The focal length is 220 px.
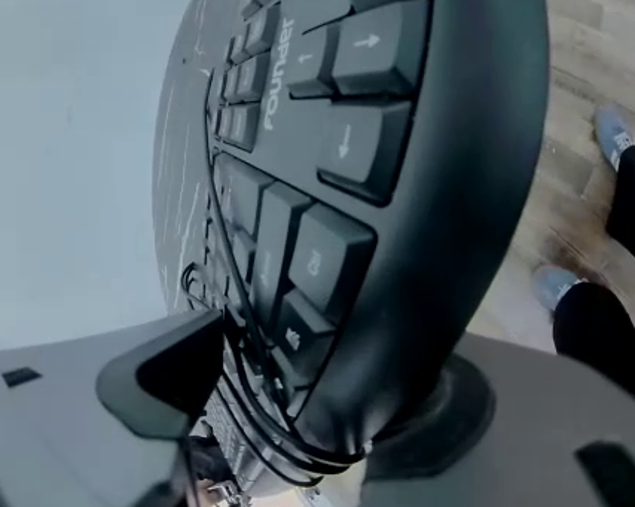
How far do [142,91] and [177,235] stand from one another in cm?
51.9

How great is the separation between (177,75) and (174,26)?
0.888 feet

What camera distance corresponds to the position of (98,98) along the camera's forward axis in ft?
1.154

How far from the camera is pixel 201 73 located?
0.201 meters

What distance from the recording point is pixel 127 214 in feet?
2.145

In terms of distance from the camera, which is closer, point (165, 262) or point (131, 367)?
point (131, 367)

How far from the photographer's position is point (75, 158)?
0.412 metres

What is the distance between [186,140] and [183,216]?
111 mm

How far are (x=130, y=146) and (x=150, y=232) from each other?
0.375 m

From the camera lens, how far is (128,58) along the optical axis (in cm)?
32.7

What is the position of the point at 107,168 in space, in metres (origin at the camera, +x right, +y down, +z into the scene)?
(-0.679, -0.245, 0.505)

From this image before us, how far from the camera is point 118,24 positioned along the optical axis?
24.2 cm

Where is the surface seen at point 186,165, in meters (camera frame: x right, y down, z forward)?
(-0.181, -0.117, 0.261)

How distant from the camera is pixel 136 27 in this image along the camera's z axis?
27.7cm

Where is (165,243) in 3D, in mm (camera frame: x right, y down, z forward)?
(-326, -11, 422)

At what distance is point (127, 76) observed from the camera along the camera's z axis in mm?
360

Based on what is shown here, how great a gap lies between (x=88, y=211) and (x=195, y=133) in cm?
73.4

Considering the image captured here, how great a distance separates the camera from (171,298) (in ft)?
1.413

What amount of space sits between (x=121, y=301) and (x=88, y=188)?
0.652 metres
